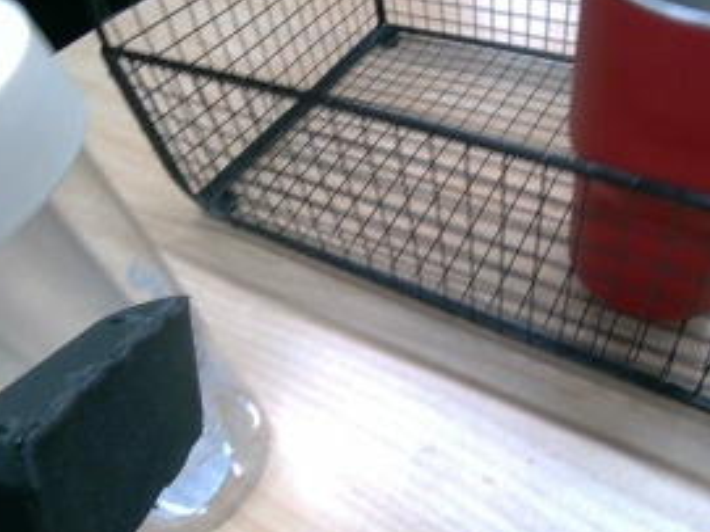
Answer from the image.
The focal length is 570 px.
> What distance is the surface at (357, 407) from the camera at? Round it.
Measured from the camera, the surface at (357, 407) is 24 centimetres away.
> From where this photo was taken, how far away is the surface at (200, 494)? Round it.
In camera coordinates, the surface at (200, 494) has a depth of 20 centimetres.
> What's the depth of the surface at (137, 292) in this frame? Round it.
The depth of the surface at (137, 292) is 16 centimetres.
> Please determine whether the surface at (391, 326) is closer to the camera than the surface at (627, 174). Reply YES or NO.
NO.
